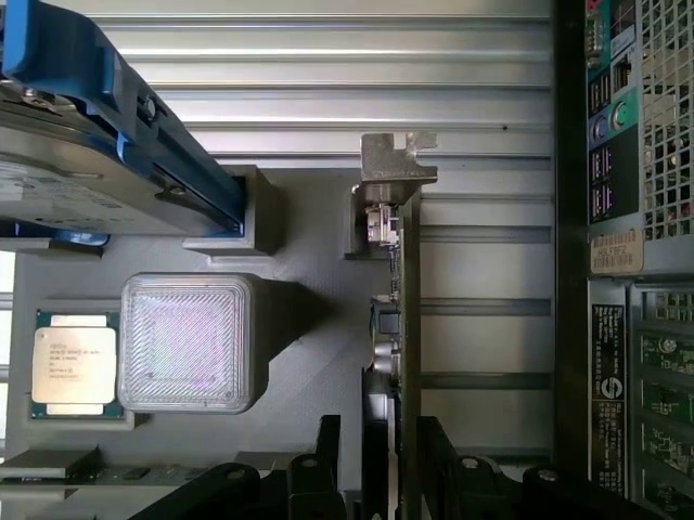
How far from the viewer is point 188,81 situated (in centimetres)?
24.3

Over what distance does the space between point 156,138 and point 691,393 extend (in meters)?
0.23

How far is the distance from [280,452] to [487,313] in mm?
132

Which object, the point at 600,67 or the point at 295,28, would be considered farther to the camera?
the point at 295,28

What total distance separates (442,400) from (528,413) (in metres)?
0.05

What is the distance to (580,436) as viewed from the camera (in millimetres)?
207

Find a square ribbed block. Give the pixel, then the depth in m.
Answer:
(187, 341), 0.085 m

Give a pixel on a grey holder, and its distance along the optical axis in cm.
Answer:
(294,359), 22.4 cm

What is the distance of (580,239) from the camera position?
213mm

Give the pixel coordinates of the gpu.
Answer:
(411, 326)

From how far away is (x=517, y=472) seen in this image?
224 millimetres

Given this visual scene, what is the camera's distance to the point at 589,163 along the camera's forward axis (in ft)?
0.70

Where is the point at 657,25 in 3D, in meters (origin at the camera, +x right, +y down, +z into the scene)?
(0.123, -0.095, 0.168)

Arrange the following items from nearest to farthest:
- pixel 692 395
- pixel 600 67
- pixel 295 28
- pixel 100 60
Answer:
pixel 100 60
pixel 692 395
pixel 600 67
pixel 295 28

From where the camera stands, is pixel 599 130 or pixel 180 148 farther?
pixel 599 130

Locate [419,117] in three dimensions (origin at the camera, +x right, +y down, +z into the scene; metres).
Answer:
(0.041, -0.083, 0.239)

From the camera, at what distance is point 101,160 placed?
0.11m

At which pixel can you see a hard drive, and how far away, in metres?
[65,163], 0.108 metres

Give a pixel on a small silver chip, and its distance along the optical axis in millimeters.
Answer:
(75, 363), 211 millimeters

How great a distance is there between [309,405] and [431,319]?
7.9 centimetres

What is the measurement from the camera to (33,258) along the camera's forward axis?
23.0 centimetres

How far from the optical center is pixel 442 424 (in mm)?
227
